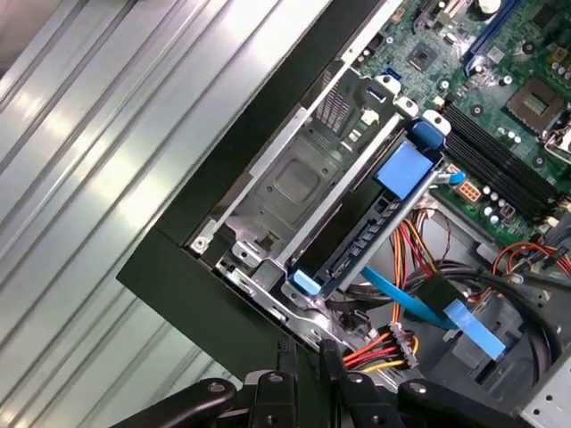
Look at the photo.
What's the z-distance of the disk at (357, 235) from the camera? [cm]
20.3 cm.
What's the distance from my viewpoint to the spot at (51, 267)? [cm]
36.9 cm.
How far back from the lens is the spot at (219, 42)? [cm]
35.8 cm.
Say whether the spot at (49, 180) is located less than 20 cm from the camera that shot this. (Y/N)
N.
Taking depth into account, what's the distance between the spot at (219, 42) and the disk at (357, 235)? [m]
0.268 m.
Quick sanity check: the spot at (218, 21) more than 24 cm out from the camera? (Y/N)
Y.
